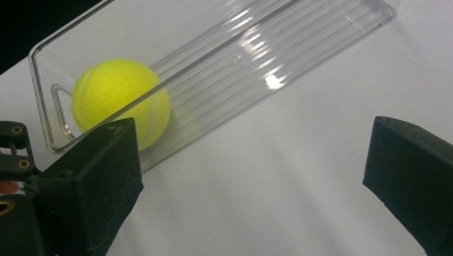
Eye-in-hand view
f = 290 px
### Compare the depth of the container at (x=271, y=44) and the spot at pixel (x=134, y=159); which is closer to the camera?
the spot at pixel (x=134, y=159)

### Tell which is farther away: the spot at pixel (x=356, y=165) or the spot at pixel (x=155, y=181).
the spot at pixel (x=155, y=181)

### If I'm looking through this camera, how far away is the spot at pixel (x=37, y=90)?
~19.6 cm

